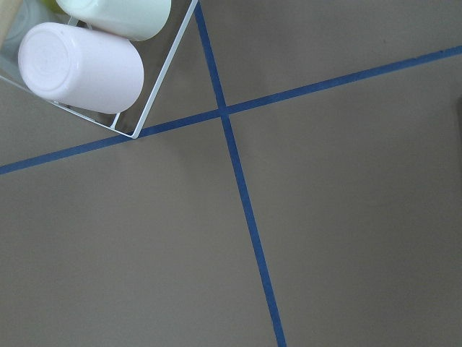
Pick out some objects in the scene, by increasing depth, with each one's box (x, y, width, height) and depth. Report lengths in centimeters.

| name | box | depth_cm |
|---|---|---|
| white plastic cup | [19, 23, 125, 90] | 26.6 |
| white wire rack | [0, 0, 198, 139] | 40.8 |

